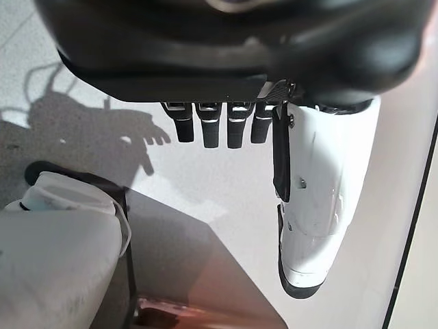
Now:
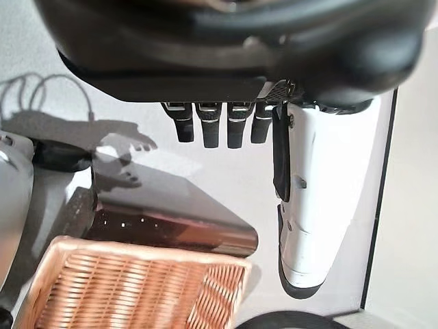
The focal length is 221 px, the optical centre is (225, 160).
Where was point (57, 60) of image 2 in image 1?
hidden
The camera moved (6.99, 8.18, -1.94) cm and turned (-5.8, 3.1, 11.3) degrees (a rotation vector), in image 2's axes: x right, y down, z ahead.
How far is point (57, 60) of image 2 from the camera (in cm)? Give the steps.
In image 1: hidden, so can't triangulate
Depth ~ 47.5 cm
